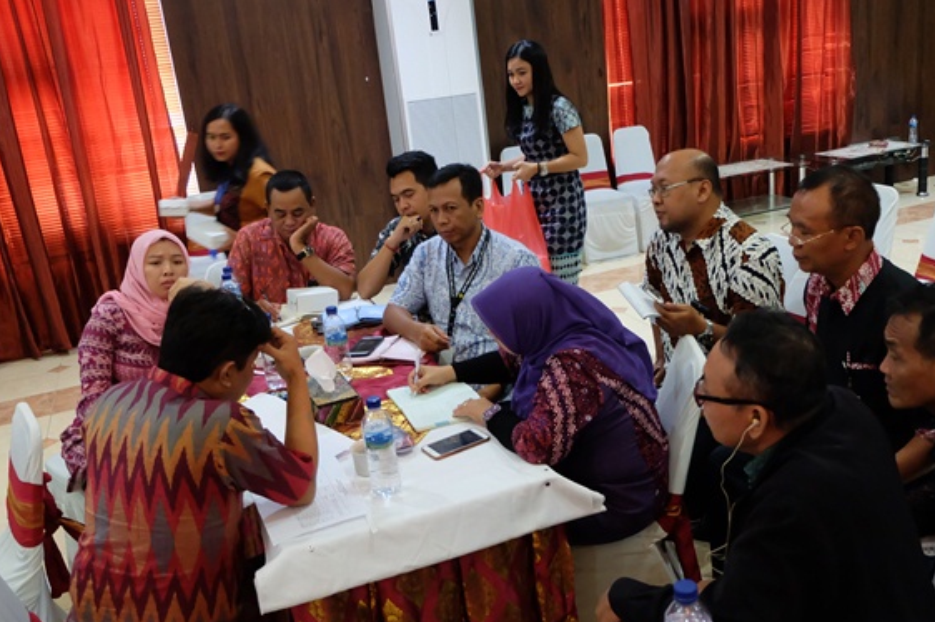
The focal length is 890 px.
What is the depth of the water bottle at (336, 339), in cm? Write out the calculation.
Endpoints: (333, 306), (339, 369)
Actual size ≈ 19.8 cm
Size in the image = √((339 − 333)² + (369 − 306)²) = 63 px
Distance = focal length × actual size / size in the image = 890 × 19.8 / 63 = 279.7 cm
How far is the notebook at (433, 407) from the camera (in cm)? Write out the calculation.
Endpoints: (392, 401), (478, 395)
Actual size ≈ 23.3 cm
Size in the image = √((478 − 392)² + (401 − 395)²) = 86 px
Distance = focal length × actual size / size in the image = 890 × 23.3 / 86 = 241.1 cm
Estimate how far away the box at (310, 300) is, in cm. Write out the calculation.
Endpoints: (281, 308), (339, 301)
Actual size ≈ 23.0 cm
Size in the image = √((339 − 281)² + (308 − 301)²) = 58 px
Distance = focal length × actual size / size in the image = 890 × 23.0 / 58 = 352.9 cm
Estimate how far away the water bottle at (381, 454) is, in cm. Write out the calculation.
Endpoints: (375, 396), (386, 500)
Actual size ≈ 23.4 cm
Size in the image = √((386 − 375)² + (500 − 396)²) = 105 px
Distance = focal length × actual size / size in the image = 890 × 23.4 / 105 = 198.3 cm
